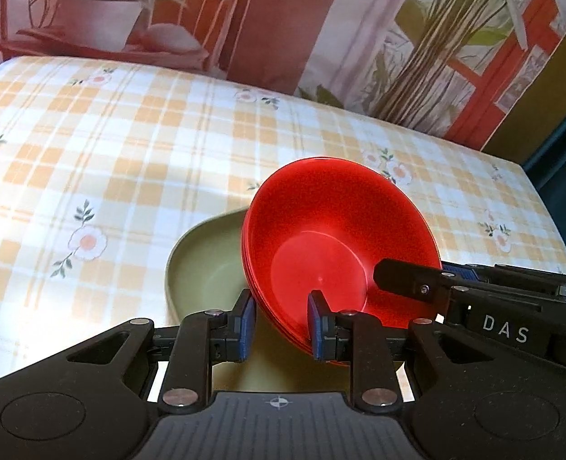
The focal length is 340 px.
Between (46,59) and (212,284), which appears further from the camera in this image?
(46,59)

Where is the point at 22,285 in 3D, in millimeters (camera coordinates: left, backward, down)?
(189, -190, 42)

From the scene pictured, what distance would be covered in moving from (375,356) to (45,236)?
250 mm

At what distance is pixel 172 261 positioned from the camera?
0.666 feet

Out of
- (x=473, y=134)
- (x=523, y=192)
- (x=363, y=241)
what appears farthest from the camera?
(x=473, y=134)

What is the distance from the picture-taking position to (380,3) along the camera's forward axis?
38.5 centimetres

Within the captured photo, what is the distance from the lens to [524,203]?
48.9cm

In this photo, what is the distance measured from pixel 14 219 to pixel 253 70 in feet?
1.331

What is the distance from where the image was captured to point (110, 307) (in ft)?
0.686

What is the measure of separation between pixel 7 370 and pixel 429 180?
487 millimetres

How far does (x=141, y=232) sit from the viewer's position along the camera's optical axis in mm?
250

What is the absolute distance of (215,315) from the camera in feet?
0.349

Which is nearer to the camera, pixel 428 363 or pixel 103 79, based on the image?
pixel 428 363

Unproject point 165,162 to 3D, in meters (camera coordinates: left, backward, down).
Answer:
(0.109, -0.296, -0.062)

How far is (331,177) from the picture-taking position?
0.649 ft

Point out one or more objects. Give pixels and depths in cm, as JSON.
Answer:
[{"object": "green plate", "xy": [205, 269], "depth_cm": 22.8}, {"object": "yellow checked floral cloth", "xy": [105, 164], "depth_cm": 27.2}]

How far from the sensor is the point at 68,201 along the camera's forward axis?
0.240 m

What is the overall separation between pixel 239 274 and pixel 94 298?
10.7cm
